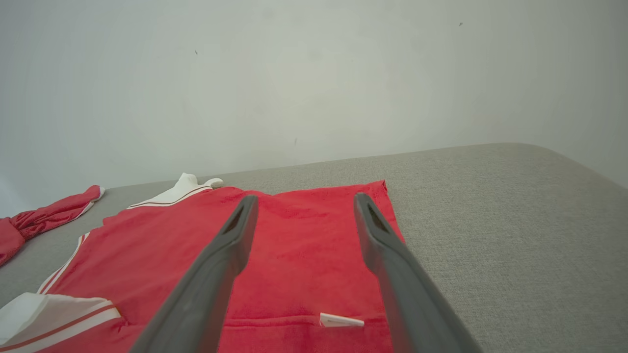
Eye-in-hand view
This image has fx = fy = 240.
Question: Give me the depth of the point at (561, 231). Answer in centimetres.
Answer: 22.3 centimetres

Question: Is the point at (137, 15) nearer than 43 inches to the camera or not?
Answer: yes

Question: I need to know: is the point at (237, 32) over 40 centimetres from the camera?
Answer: yes

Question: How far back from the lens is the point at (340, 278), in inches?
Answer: 8.5 inches

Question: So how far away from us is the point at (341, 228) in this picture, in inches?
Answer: 10.7 inches

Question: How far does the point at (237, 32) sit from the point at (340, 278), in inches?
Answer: 21.9 inches

